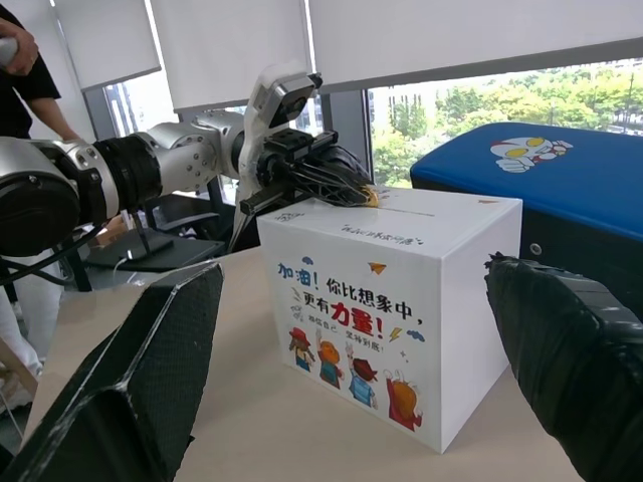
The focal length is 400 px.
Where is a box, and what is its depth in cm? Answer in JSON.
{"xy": [385, 318], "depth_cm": 25.5}
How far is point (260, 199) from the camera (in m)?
0.33
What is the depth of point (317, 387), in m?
0.33
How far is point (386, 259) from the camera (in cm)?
24.1
